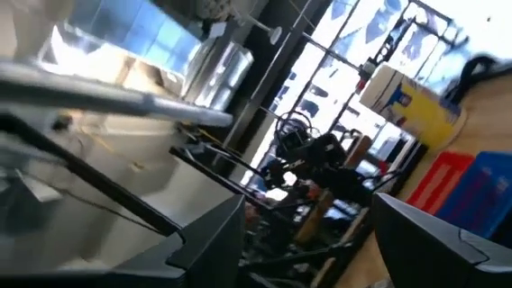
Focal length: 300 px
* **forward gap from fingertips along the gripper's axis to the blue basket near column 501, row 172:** 0.253 meters.
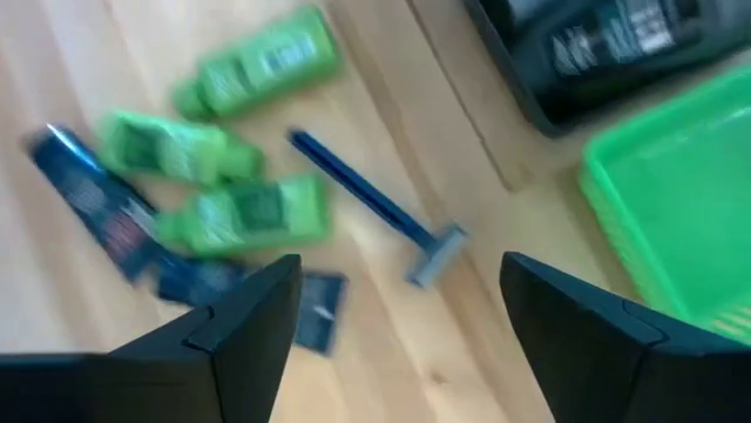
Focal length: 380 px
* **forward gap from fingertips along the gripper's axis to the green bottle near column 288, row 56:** 0.126 meters.
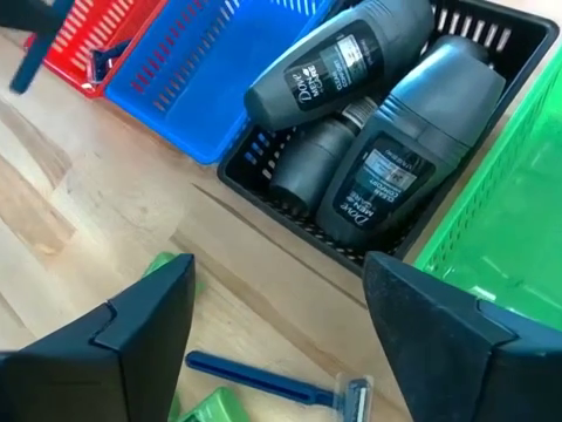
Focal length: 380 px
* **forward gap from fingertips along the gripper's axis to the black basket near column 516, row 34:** 0.117 meters.
